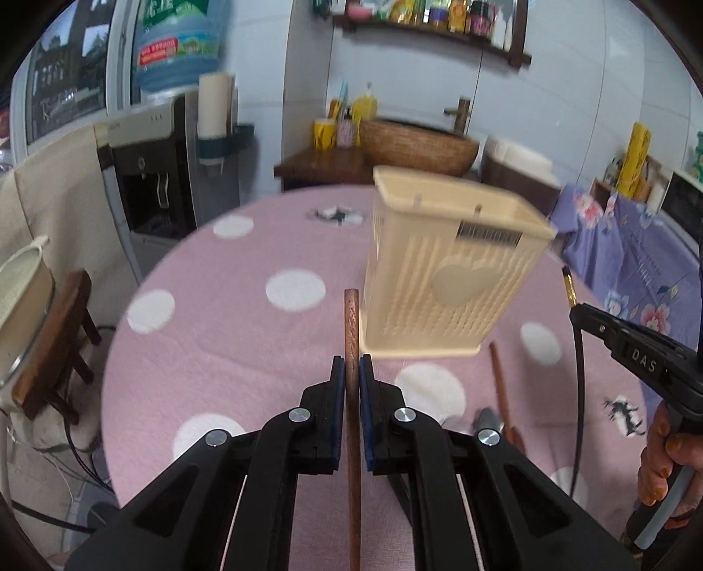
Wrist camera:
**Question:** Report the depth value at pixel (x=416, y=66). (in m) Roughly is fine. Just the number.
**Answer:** 0.75

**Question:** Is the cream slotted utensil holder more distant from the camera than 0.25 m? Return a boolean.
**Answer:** False

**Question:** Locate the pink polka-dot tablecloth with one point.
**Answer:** (x=229, y=334)

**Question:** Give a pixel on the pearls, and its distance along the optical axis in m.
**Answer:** Pearls not visible

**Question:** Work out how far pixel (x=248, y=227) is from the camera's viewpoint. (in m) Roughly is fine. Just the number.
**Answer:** 0.41

